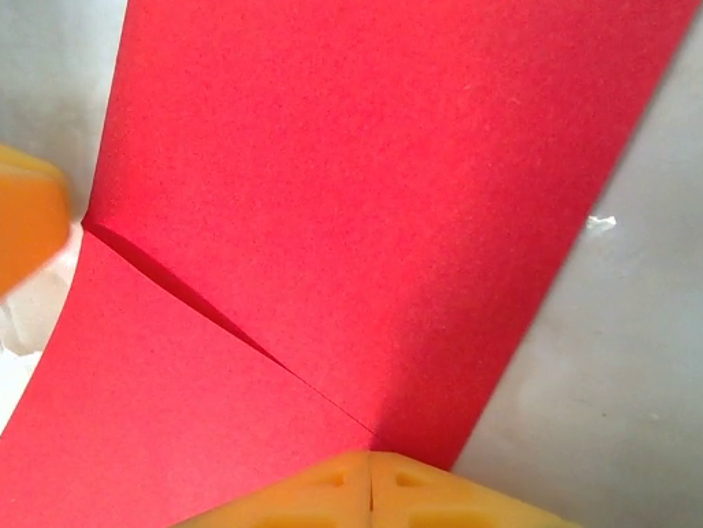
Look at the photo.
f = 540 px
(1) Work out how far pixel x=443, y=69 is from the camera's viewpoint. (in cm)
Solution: 7.7 centimeters.
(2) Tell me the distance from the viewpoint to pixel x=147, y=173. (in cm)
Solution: 11.1 centimeters.
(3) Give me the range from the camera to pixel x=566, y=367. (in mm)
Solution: 74 millimeters.
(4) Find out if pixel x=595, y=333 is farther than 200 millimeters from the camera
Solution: Nope.
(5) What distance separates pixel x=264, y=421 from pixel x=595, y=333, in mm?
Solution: 63 millimeters.
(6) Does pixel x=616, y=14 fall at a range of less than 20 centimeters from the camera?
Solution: Yep.
